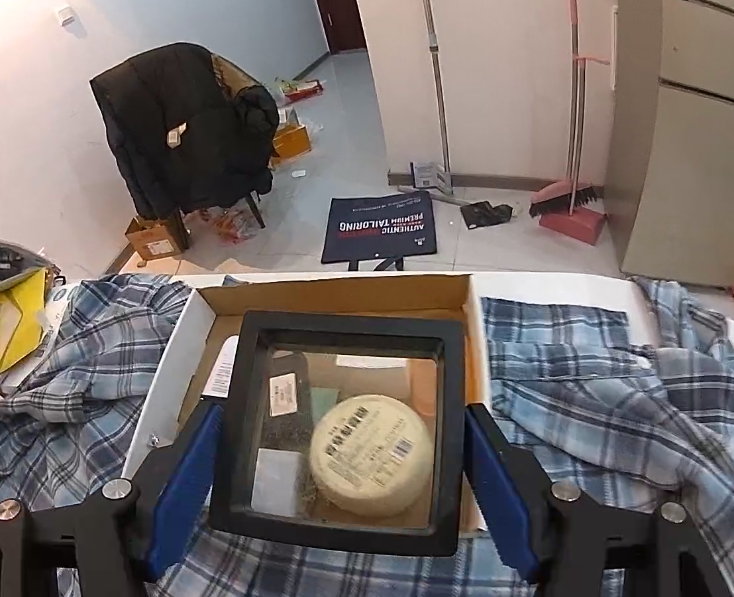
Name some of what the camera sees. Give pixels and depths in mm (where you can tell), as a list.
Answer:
- plaid shirt (635, 391): 229 mm
- tin (372, 456): 116 mm
- box (339, 292): 324 mm
- clear film (344, 423)

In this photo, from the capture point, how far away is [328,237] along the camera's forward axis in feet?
5.284

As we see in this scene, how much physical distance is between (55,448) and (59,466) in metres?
0.022

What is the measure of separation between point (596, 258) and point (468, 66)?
32.59 inches

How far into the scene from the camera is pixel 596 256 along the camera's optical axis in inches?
51.12

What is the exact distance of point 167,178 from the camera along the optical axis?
134.4 centimetres

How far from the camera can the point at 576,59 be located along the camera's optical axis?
0.952 m

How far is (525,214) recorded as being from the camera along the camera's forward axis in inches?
59.20

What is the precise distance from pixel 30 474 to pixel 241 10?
313.9 centimetres

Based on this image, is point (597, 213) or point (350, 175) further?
point (350, 175)

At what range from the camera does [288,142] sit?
2083mm

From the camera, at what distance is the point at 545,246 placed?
1375mm

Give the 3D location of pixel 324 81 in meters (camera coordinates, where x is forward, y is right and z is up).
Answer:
(3.085, -0.328, 1.827)

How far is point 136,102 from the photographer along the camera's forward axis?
1.111m

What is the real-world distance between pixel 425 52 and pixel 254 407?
1.507 m

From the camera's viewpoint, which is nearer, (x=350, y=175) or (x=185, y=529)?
(x=185, y=529)

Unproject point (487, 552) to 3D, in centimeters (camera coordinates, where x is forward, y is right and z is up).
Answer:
(20.5, 7.6, -15.3)

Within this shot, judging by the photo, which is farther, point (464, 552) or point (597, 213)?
point (597, 213)
